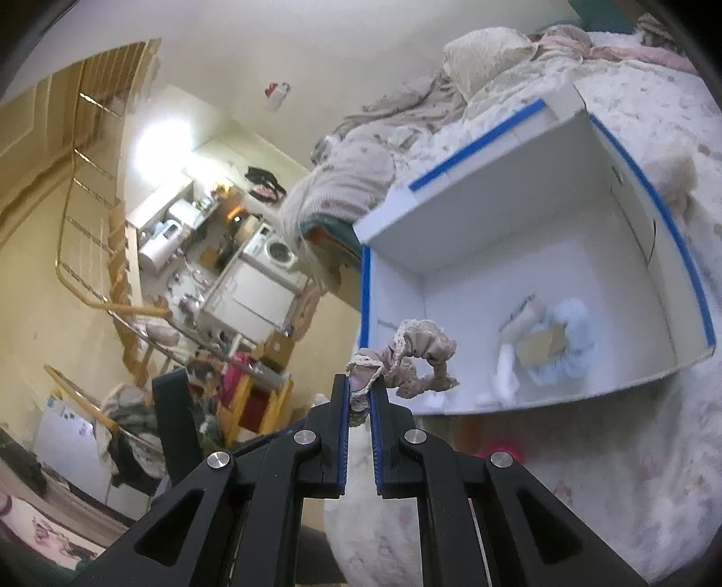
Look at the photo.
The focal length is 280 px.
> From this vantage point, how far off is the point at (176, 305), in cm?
252.6 centimeters
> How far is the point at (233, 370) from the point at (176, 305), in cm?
130.9 centimeters
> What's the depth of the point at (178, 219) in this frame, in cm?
261.6 centimeters
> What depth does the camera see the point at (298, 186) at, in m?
1.050 meters
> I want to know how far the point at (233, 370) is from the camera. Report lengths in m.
1.892 meters
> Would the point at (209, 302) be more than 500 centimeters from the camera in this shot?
No
